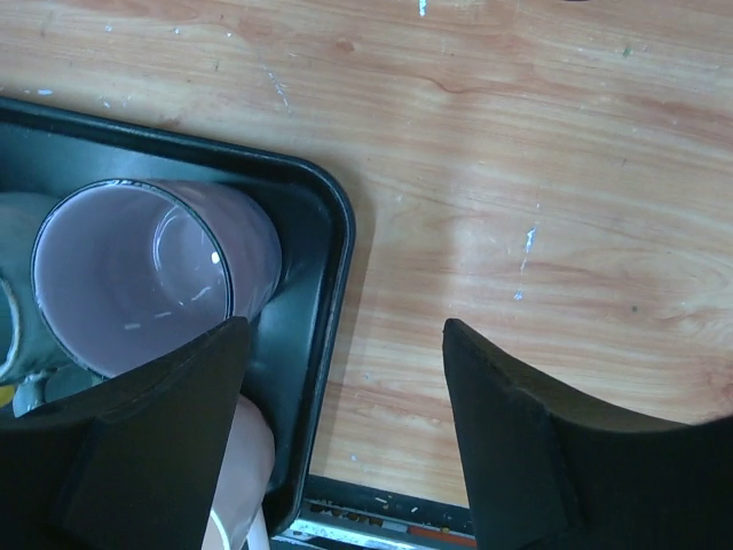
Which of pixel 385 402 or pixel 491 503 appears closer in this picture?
pixel 491 503

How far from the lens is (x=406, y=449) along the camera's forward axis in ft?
0.926

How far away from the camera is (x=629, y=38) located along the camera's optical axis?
220 millimetres

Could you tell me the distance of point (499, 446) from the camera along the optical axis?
3.57 inches

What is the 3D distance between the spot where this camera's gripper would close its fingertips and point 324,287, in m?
0.112

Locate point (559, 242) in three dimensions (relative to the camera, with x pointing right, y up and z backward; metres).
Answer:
(0.108, 0.016, -0.244)

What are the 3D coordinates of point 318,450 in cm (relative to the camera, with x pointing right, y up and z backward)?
(-2.9, -11.6, -28.9)

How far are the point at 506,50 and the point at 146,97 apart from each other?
19.8 cm

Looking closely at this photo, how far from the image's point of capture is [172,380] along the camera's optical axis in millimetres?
92

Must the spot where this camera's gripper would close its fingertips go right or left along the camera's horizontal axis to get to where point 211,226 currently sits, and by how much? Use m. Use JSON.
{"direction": "left", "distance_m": 0.054}

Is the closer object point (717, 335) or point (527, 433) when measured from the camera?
point (527, 433)

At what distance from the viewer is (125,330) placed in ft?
0.703

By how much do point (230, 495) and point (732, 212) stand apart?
29.4 centimetres

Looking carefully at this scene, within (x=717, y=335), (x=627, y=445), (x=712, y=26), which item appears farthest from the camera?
(x=717, y=335)

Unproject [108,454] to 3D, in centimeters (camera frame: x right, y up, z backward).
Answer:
(-4.0, -2.8, -6.9)

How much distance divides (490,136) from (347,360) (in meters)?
0.152

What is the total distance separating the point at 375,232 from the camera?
0.832 feet

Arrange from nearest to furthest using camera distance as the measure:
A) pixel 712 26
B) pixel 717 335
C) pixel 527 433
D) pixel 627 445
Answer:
pixel 627 445 < pixel 527 433 < pixel 712 26 < pixel 717 335

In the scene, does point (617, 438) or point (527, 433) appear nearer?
point (617, 438)

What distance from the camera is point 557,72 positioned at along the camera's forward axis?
0.226 m

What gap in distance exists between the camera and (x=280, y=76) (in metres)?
0.240

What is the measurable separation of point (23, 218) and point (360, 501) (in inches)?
10.62

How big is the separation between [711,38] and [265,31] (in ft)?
0.735

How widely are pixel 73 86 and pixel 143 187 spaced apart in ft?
0.439

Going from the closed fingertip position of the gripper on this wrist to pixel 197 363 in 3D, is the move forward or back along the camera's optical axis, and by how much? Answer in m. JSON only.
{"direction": "back", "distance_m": 0.044}

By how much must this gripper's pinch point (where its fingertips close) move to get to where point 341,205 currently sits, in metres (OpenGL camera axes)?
(-0.004, 0.053, -0.078)

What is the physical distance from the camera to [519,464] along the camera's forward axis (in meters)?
0.080
